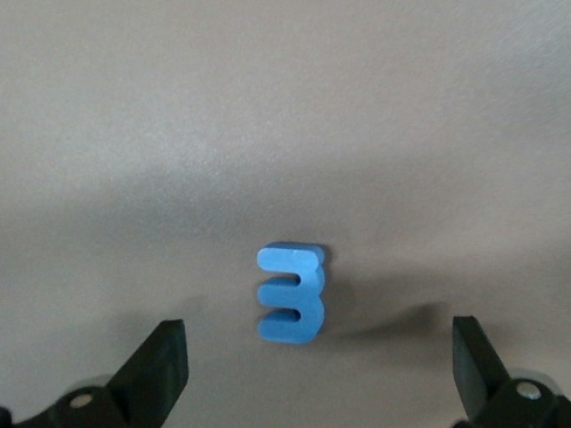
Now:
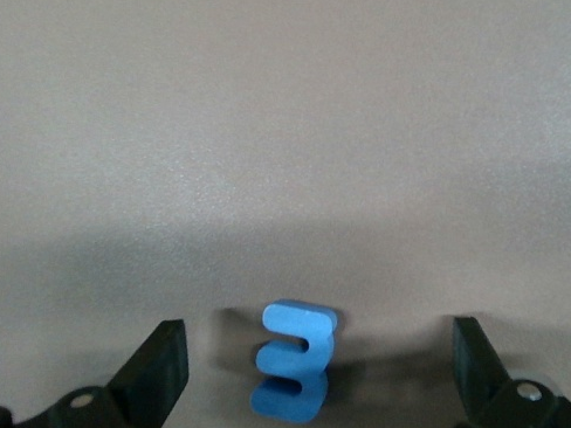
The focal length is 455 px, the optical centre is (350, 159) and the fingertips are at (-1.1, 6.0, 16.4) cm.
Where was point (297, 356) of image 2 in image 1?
[292, 289]
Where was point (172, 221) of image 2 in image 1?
[166, 186]
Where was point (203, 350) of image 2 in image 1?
[213, 292]
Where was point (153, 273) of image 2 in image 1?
[159, 234]
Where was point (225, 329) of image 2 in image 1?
[229, 271]
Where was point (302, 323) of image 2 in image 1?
[292, 261]
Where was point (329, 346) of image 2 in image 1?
[319, 278]
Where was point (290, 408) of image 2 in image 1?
[294, 332]
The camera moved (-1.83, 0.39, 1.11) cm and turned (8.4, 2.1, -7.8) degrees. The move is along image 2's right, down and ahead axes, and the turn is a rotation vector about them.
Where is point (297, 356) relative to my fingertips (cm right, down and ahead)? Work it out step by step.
In image 1: (292, 289)
Lens distortion: small
Without the rotation = (292, 289) rotated by (-8.4, -2.1, 7.8) degrees = (248, 355)
Shift in x = 248 − 297 = -49 px
Pixels from centre = 248 − 350 = -102 px
Depth = (focal length × move right − pixels from centre × move ahead) ÷ shift = (455 × (-1.83) − (-102) × 1.11) ÷ (-49) = (-832.65 − (-113.22)) ÷ (-49) = -719.43 ÷ (-49) = 14.7 cm
Right of the camera = (x − centre x) × depth ÷ focal length = (297 − 350) × 14.7 ÷ 455 = -1.7 cm
Down from the camera = (y − centre y) × depth ÷ focal length = (356 − 159) × 14.7 ÷ 455 = 6.4 cm
Offset = (right, down, depth) − fingertips = (-1.7, 6.4, 14.7) − (-1.1, 6.0, 16.4) = (-0.6, 0.4, -1.7) cm
If I closed now, would that point be between the fingertips? yes
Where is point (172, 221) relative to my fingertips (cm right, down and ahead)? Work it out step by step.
In image 1: (166, 186)
Lens distortion: small
Without the rotation = (166, 186) rotated by (-8.4, -2.1, 7.8) degrees = (137, 227)
Shift in x = 137 − 172 = -35 px
Pixels from centre = 137 − 350 = -213 px
Depth = (focal length × move right − pixels from centre × move ahead) ÷ shift = (455 × (-1.83) − (-213) × 1.11) ÷ (-35) = (-832.65 − (-236.43)) ÷ (-35) = -596.22 ÷ (-35) = 17.0 cm
Right of the camera = (x − centre x) × depth ÷ focal length = (172 − 350) × 17.0 ÷ 455 = -6.7 cm
Down from the camera = (y − centre y) × depth ÷ focal length = (221 − 159) × 17.0 ÷ 455 = 2.3 cm
Offset = (right, down, depth) − fingertips = (-6.7, 2.3, 17.0) − (-1.1, 6.0, 16.4) = (-5.6, -3.7, 0.6) cm
If I closed now, would that point be between the fingertips? no
